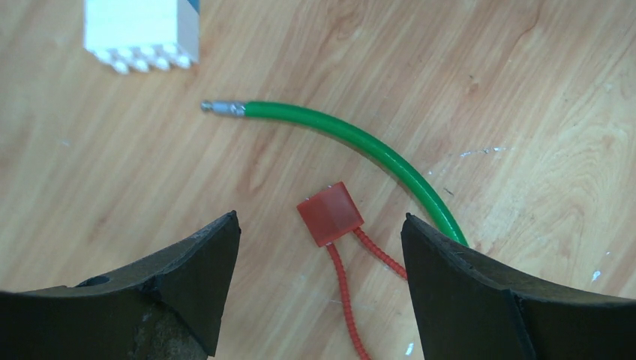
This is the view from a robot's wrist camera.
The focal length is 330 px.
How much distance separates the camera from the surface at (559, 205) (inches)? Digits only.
8.1
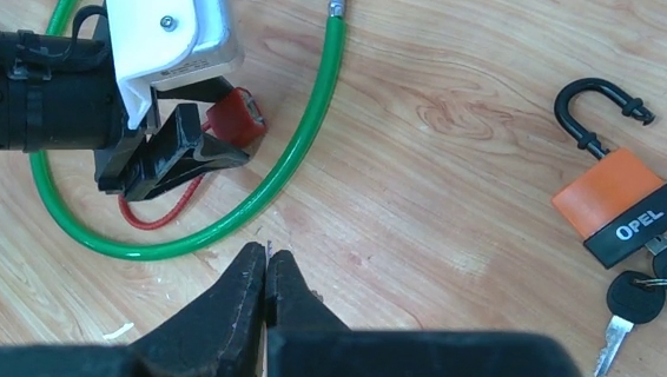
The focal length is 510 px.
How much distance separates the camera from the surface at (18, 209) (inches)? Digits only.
17.2
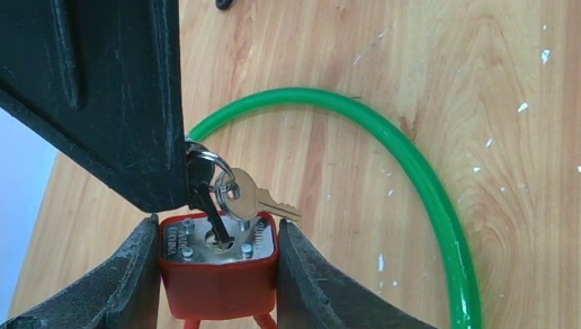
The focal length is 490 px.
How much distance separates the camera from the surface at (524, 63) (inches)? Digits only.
9.8
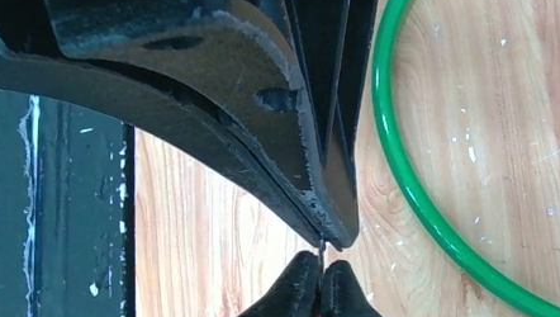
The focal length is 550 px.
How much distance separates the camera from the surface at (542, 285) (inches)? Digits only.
10.9
